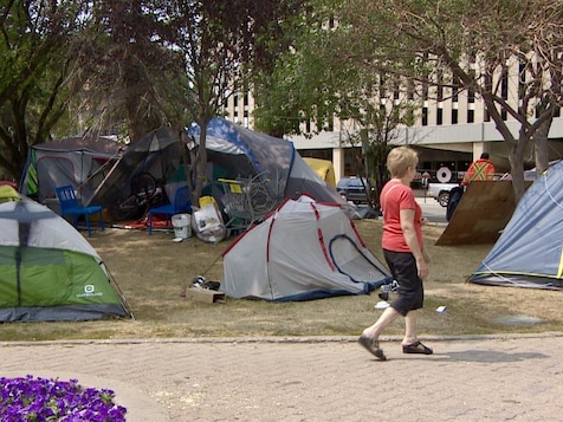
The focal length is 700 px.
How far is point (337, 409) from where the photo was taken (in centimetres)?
456

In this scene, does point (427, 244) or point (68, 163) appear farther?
point (68, 163)

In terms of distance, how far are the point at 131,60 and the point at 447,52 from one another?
5.69m

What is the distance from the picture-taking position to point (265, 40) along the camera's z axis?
1366cm

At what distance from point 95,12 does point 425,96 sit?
6.75m

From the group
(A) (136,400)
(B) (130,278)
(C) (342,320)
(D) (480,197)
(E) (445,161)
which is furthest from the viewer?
(E) (445,161)

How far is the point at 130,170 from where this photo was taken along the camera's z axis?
53.9ft

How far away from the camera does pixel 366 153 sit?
69.1ft

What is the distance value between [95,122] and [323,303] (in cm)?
842

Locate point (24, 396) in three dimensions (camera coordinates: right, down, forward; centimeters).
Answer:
(-160, 115, 429)

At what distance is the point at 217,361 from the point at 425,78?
9073 mm

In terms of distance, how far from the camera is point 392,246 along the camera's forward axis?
19.1ft

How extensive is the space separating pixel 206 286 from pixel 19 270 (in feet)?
7.96

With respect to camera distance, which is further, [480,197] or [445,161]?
[445,161]

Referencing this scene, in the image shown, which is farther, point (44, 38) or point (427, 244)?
point (44, 38)

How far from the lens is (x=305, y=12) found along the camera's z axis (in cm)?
1572

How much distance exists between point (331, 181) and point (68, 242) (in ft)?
52.8

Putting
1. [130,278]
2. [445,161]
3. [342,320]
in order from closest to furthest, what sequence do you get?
[342,320]
[130,278]
[445,161]

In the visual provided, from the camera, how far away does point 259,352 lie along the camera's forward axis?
610 centimetres

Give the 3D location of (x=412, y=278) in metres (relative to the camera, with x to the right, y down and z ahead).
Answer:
(1.06, 0.55, 5.75)

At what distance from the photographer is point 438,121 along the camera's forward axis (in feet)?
159

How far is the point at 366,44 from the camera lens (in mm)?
12755

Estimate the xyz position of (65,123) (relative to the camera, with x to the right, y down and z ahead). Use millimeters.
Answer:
(-8423, -3417, 26995)
